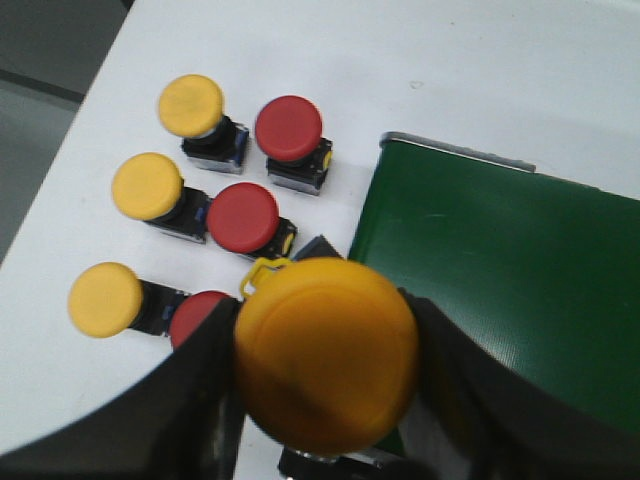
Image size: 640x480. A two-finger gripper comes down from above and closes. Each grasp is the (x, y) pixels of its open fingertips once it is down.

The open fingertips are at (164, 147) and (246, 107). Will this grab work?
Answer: Yes

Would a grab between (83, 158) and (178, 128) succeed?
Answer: No

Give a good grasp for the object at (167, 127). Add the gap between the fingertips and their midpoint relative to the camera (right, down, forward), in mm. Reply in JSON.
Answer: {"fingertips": [[164, 155], [246, 99]], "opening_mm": 61, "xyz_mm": [-71, -56, 305]}

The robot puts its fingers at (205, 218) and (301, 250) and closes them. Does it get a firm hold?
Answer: Yes

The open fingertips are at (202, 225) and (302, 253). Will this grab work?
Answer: Yes

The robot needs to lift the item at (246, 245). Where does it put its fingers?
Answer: [[215, 265], [292, 194]]

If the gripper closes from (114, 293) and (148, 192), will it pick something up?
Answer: No

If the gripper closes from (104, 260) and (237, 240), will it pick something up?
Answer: No

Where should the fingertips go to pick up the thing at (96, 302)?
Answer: [[114, 359], [144, 251]]

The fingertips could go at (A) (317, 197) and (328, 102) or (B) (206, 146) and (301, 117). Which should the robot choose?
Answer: A

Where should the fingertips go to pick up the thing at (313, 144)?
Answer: [[247, 164], [342, 131]]

